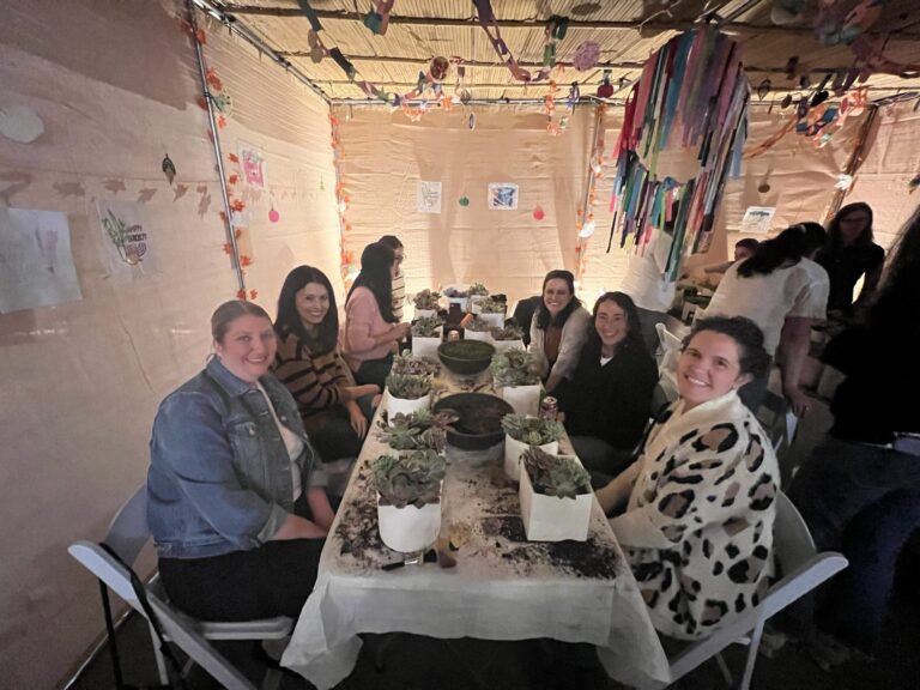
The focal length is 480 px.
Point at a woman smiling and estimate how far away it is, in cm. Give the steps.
Pixel: (701, 489)
Opposite edges: (684, 637), (722, 319)
Apparent size = sqrt((722 - 684)**2 + (637 - 319)**2) = 320 px
Actual size ~ 92.6 cm
Distance from the camera = focal length * actual size / apparent size = 480 * 92.6 / 320 = 138.9 cm
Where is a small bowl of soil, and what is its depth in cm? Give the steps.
Pixel: (474, 419)
Opposite edges: (435, 411), (501, 424)
Apparent size = sqrt((501 - 435)**2 + (424 - 411)**2) = 67 px
Actual size ~ 24.0 cm
Distance from the camera = focal length * actual size / apparent size = 480 * 24.0 / 67 = 171.9 cm
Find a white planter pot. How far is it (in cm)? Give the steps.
Pixel: (554, 514)
Opposite edges: (521, 503), (587, 526)
Apparent size = sqrt((587 - 521)**2 + (526 - 503)**2) = 70 px
Actual size ~ 18.0 cm
Distance from the camera = focal length * actual size / apparent size = 480 * 18.0 / 70 = 123.4 cm
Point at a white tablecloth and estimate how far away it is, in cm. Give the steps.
Pixel: (476, 583)
Opposite edges: (321, 573), (641, 598)
Apparent size = sqrt((641 - 321)**2 + (598 - 573)**2) = 321 px
Actual size ~ 79.9 cm
Distance from the camera = focal length * actual size / apparent size = 480 * 79.9 / 321 = 119.5 cm
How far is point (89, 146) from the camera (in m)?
1.710
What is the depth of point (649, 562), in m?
1.438
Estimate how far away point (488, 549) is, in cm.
123.8
